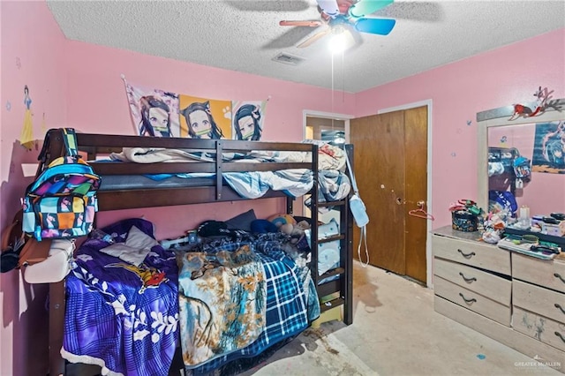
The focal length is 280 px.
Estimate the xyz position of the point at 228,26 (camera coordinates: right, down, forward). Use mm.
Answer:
(-395, -1178, 2023)

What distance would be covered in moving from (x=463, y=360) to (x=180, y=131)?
2904 mm

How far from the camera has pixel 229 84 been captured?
2963 mm

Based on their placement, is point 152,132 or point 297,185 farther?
point 152,132

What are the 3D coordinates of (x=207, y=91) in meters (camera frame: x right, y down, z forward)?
(-0.77, -0.98, 2.83)

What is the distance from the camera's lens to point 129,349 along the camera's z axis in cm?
138

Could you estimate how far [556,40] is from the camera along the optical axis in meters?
2.13

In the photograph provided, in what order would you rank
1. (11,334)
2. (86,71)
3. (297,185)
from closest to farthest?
(11,334), (297,185), (86,71)

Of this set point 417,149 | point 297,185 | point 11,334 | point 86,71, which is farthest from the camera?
point 417,149

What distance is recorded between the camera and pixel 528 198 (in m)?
2.33

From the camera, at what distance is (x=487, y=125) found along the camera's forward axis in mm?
2533

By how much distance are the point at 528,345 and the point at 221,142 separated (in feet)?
8.23

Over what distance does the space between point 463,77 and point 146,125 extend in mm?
3034

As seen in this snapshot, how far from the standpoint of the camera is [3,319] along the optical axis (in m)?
1.17

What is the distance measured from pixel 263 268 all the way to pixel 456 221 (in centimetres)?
192

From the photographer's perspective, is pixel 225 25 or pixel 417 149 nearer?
pixel 225 25

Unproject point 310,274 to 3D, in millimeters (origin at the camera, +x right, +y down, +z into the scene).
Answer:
(207, 648, 2074)

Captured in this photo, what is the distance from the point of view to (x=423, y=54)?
2.57 meters

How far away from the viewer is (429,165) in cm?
302

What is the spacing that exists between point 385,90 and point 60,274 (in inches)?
140

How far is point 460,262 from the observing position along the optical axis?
2357mm

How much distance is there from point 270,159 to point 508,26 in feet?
6.69

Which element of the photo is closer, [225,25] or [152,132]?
[225,25]
